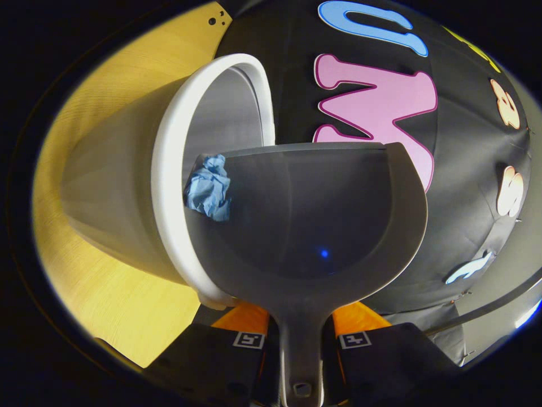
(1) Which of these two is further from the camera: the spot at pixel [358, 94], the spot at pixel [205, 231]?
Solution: the spot at pixel [358, 94]
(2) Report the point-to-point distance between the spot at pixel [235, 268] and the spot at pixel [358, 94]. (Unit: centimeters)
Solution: approx. 40.3 cm
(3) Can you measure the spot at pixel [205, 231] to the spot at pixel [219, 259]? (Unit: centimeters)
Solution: approx. 3.1 cm
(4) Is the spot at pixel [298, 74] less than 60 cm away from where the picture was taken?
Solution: yes
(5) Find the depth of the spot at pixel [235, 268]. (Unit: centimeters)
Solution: approx. 13.2 cm
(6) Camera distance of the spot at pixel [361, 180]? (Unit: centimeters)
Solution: approx. 14.1 cm
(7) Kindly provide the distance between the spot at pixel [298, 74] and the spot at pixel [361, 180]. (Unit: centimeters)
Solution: approx. 34.0 cm
